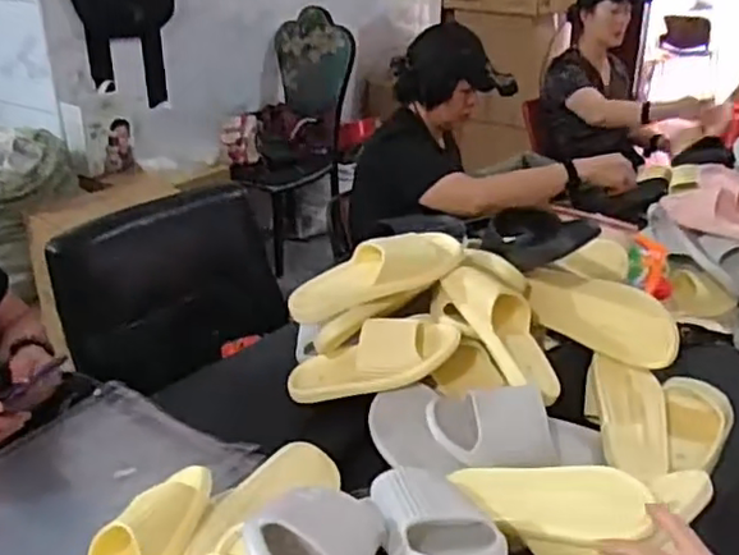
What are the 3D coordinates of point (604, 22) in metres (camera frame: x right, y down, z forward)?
(0.831, -0.904, 2.682)

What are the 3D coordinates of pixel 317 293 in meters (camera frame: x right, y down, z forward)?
(-0.075, 0.023, 1.089)

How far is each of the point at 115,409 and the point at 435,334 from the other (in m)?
0.459

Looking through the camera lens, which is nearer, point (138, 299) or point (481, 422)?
point (481, 422)

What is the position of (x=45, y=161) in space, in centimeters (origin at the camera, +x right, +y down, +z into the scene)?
(-99.7, -35.6, 232.9)

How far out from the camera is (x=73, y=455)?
97.5 centimetres

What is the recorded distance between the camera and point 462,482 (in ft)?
2.721

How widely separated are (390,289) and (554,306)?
255 mm

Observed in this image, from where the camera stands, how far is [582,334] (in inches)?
43.31

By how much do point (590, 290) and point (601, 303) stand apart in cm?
2.4

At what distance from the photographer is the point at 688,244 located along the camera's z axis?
1.678 m

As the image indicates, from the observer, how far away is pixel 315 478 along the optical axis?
34.53 inches

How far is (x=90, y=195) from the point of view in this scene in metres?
2.381

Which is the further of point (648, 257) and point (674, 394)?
point (648, 257)

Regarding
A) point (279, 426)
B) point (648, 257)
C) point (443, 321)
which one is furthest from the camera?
point (648, 257)

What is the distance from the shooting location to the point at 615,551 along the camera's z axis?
725 millimetres

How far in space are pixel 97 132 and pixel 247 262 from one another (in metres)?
1.280

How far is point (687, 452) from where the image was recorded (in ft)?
3.351

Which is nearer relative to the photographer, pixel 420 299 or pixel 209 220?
pixel 420 299

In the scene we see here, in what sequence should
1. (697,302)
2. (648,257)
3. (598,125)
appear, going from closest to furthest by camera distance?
(648,257) < (697,302) < (598,125)

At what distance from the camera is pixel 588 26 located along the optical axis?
8.868 feet

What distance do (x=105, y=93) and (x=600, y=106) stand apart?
1.695 m

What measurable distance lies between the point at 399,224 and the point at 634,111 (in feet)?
5.507
